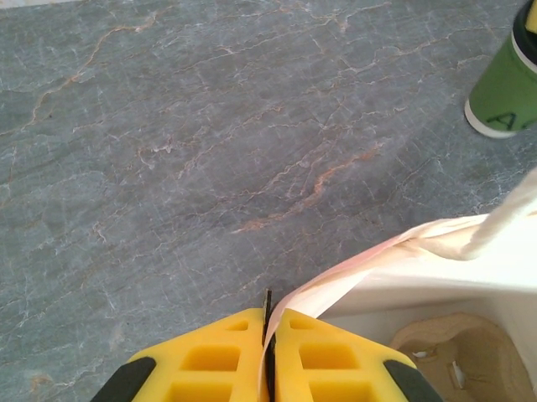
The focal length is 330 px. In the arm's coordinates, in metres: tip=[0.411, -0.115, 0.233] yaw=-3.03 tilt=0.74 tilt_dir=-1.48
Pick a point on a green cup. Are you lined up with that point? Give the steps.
Green cup: at (500, 108)
Spot straight below the gripper: (267, 307)
Gap right in the image ≈ 0.223 m
Gap up in the image ≈ 0.178 m
Image right, in the arm's axes = (cos(yaw), sin(yaw)) = (cos(-3.03), sin(-3.03)) = (-0.994, -0.111)
Image up, in the arm's axes = (-sin(yaw), cos(yaw)) = (0.111, -0.994)
Move = gap right × image right + gap up × image up = 0.223 × (-0.994, -0.111) + 0.178 × (0.111, -0.994) = (-0.202, -0.202) m
Goal = tip + move = (0.411, -0.115) + (-0.202, -0.202) = (0.209, -0.317) m
Distance to move = √((-0.202)² + (-0.202)²) = 0.286 m
Lined up (within 0.02 m)? 0.286 ≥ 0.02, so no
